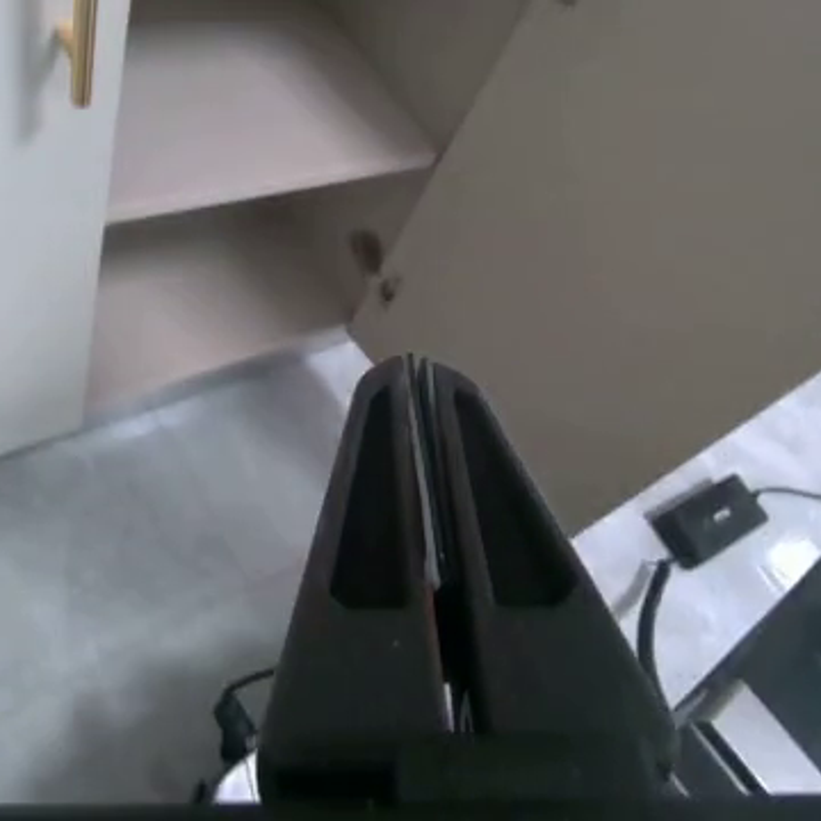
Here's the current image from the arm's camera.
Q1. Can you estimate how wide the small black box actually is in meters? Reply in plain English.
A1. I'd estimate 0.10 m.

